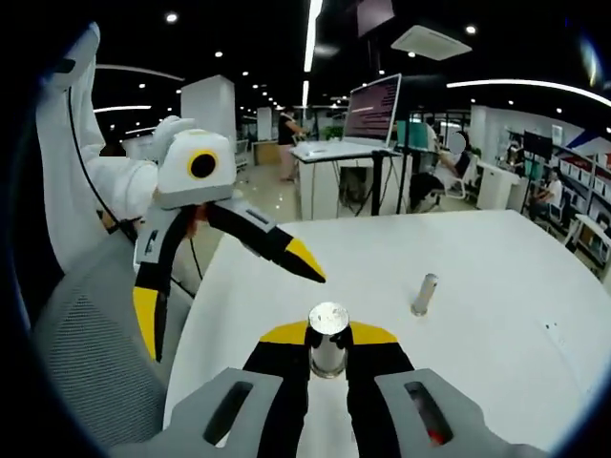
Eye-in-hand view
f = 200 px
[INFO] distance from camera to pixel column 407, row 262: 35.7 centimeters.
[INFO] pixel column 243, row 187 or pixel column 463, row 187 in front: Pixel column 463, row 187.
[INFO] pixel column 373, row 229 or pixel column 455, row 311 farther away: Pixel column 373, row 229.
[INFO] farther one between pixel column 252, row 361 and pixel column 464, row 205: Pixel column 464, row 205.
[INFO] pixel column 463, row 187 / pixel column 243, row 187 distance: 354.9 centimeters.
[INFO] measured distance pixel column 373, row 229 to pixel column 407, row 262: 14.1 centimeters.
